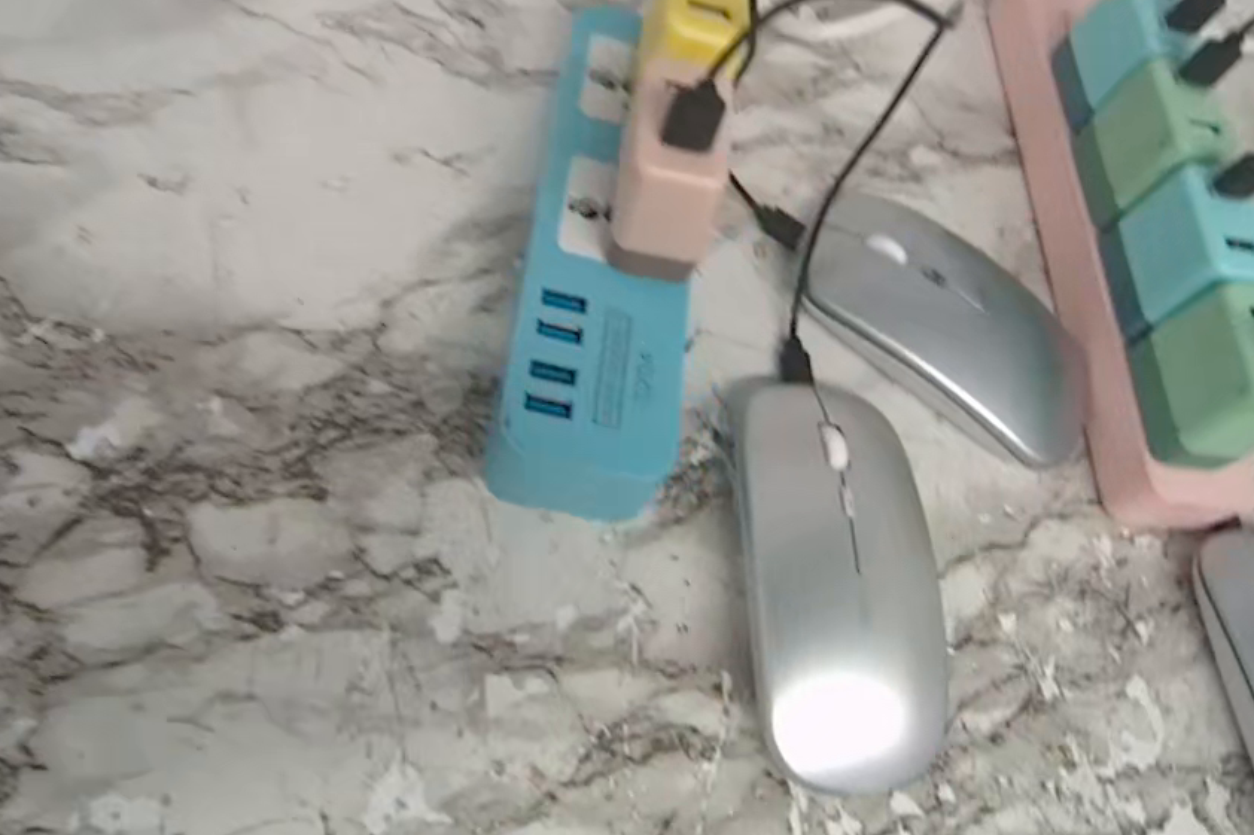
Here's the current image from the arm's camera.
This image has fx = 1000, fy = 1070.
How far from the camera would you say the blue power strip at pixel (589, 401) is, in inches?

10.7 inches

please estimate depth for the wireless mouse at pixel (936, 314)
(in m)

0.336 metres

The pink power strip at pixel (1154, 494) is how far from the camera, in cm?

32.3 centimetres

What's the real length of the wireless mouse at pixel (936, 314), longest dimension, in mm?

108 millimetres

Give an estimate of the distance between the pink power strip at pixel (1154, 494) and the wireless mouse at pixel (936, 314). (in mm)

87 millimetres

